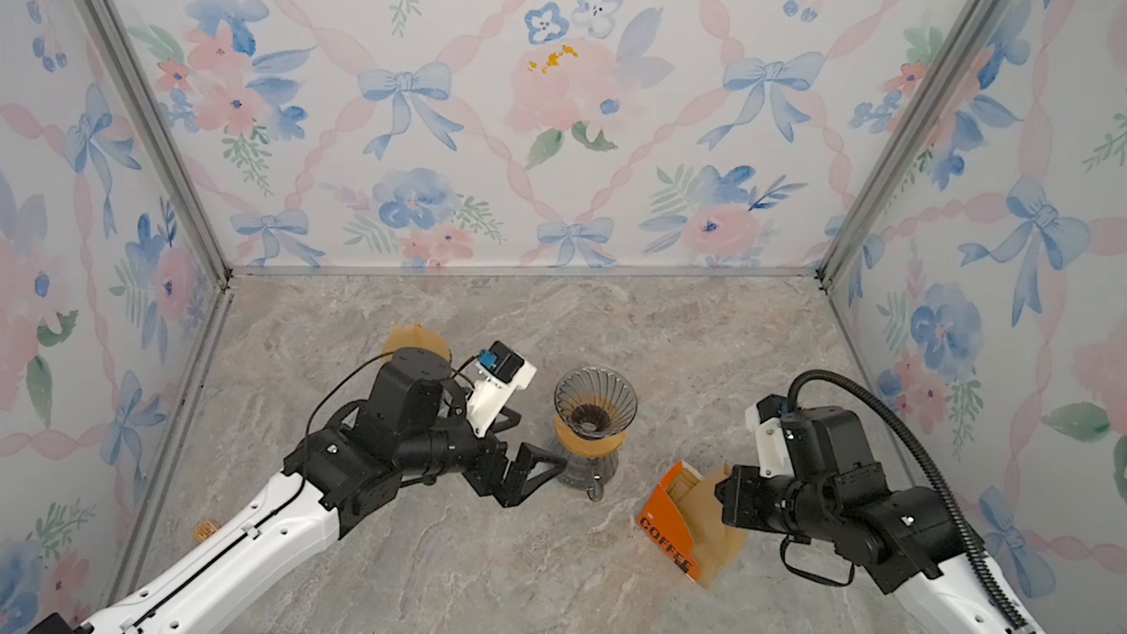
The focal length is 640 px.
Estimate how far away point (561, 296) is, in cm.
121.2
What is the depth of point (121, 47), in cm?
90.9
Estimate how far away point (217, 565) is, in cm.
46.3
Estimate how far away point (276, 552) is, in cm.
48.2
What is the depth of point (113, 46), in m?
0.90
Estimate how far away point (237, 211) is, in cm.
117.5
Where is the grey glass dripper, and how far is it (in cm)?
(591, 401), 90.6 cm
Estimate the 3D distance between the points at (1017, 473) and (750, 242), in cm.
58.1
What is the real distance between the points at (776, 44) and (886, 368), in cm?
58.3
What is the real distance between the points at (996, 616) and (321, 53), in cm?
101.1
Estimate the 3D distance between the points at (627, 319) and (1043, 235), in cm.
59.0
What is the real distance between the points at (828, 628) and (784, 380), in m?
0.41
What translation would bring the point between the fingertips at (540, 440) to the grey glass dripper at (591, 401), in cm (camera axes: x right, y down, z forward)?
8.7, -2.7, 17.9
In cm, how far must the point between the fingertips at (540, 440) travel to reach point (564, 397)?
15.6
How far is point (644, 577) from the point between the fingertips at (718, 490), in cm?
18.2
